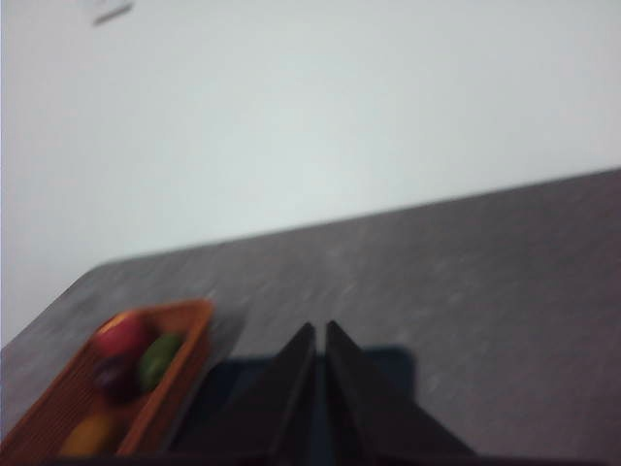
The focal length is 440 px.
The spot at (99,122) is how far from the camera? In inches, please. About 34.1 inches
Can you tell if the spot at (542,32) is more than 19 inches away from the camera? Yes
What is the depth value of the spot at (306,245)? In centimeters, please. About 80.3 centimeters
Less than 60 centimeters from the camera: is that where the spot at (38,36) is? No
